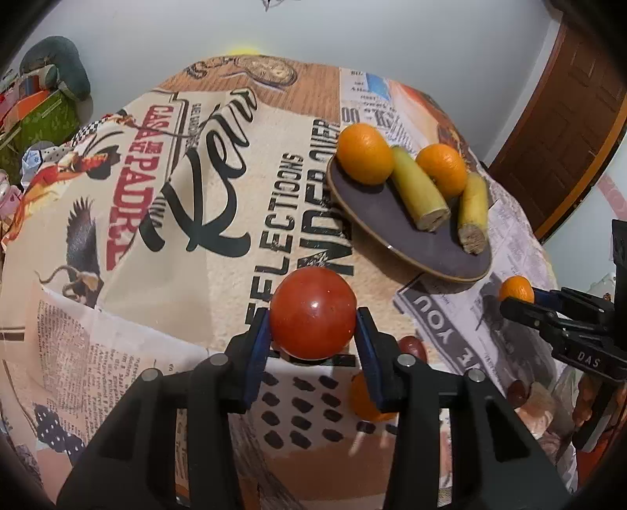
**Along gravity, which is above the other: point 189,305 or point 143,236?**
point 143,236

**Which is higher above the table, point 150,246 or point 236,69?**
point 236,69

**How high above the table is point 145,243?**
18 millimeters

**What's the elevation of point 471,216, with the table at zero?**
34 millimeters

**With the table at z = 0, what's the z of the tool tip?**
16 millimeters

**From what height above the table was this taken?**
139 millimeters

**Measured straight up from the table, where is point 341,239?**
0 millimeters

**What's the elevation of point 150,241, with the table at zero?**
17 millimeters

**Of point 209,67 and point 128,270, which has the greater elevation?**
point 209,67

